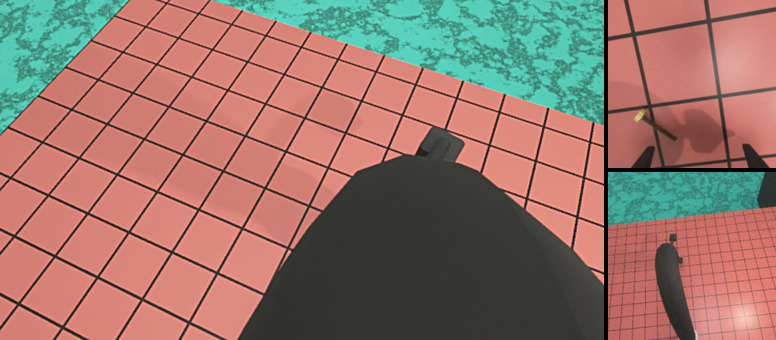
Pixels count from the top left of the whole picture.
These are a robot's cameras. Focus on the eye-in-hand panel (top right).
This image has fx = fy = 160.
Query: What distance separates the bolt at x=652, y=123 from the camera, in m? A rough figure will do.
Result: About 0.13 metres.
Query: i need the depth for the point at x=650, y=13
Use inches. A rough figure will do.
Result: It's about 5 inches away.
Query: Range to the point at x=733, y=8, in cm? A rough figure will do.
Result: 12 centimetres, roughly.
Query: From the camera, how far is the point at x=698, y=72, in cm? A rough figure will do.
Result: The camera is 13 centimetres from the point at x=698, y=72.
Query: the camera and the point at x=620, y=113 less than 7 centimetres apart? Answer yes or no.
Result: No.
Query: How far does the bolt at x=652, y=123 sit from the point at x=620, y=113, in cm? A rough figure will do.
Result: Somewhere around 3 centimetres.
